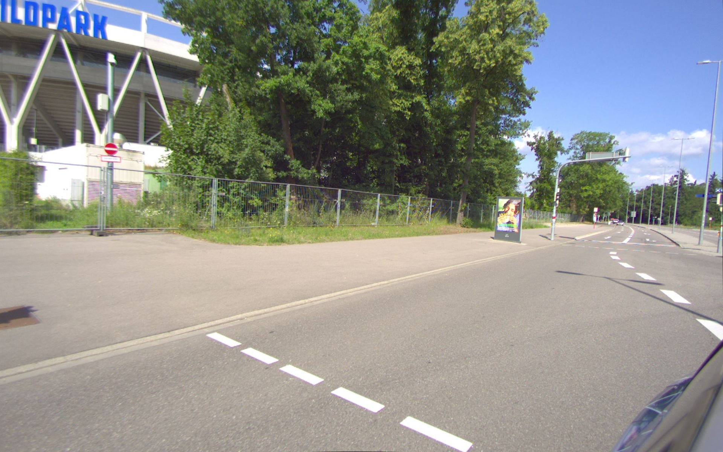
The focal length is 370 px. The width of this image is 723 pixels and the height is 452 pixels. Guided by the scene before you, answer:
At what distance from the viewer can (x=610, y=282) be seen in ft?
28.5

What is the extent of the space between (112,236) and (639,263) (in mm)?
17377

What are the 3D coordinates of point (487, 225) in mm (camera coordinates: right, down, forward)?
(10962, 269, 31200)

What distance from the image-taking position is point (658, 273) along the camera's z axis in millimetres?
10645

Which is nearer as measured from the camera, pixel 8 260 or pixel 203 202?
pixel 8 260

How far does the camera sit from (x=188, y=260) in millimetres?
8580

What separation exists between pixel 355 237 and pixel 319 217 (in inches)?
135

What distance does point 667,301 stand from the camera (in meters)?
6.99

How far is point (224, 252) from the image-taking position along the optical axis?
986 cm

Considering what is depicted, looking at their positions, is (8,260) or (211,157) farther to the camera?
(211,157)

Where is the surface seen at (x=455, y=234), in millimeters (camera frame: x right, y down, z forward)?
(5638, 710, 21290)

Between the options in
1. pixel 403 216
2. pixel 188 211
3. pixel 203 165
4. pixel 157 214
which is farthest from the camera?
pixel 403 216

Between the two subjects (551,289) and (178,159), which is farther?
(178,159)

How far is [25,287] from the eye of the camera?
5680 millimetres

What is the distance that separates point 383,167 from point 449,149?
933 cm

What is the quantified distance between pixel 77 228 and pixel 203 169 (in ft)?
15.6

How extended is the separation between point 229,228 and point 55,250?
228 inches

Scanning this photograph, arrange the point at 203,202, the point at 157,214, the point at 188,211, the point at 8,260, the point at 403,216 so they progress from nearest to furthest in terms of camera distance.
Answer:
the point at 8,260, the point at 188,211, the point at 157,214, the point at 203,202, the point at 403,216

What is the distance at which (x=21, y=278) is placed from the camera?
20.3ft

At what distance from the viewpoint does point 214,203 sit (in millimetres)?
13672

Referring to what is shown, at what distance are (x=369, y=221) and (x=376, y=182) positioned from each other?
596 centimetres

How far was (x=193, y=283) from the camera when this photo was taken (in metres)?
6.60

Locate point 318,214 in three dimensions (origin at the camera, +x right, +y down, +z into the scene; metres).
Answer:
(-2.27, -0.42, 22.14)
